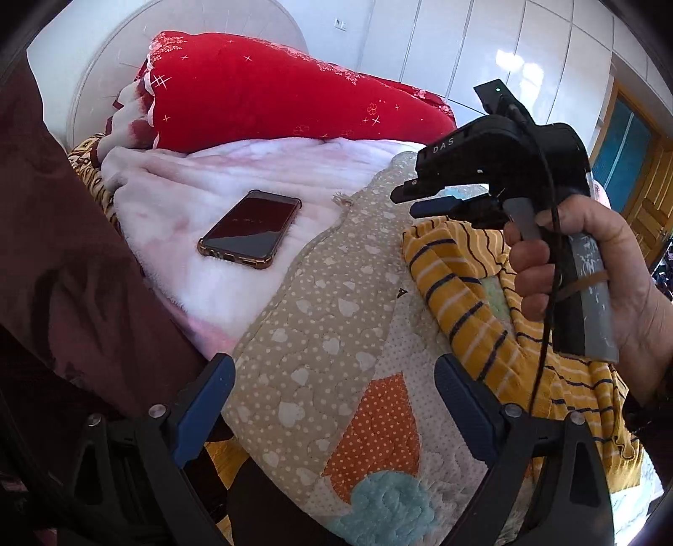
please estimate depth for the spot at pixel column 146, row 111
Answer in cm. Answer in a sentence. The range from the camera to the spot at pixel column 146, row 111 is 30.6 cm.
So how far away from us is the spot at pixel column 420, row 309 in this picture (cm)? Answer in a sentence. Along the camera's viewing axis, the spot at pixel column 420, row 309 is 22.6 cm out.
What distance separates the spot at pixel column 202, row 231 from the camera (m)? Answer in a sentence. The camera sees the spot at pixel column 202, row 231 at a depth of 0.244 m.
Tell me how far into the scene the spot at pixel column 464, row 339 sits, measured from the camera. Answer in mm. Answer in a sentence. From the viewpoint of this photo, the spot at pixel column 464, row 339 is 186 mm away.
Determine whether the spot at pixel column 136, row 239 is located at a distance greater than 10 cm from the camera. Yep
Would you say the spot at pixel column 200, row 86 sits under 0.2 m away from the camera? Nope
